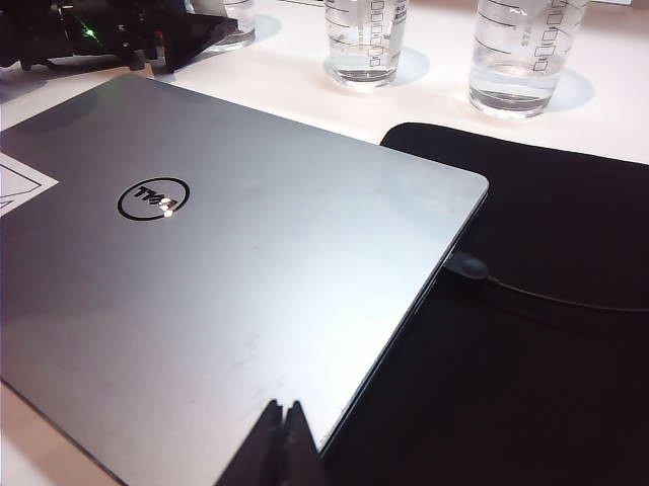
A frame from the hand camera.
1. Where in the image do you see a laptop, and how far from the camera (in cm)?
(x=254, y=285), 21.7 centimetres
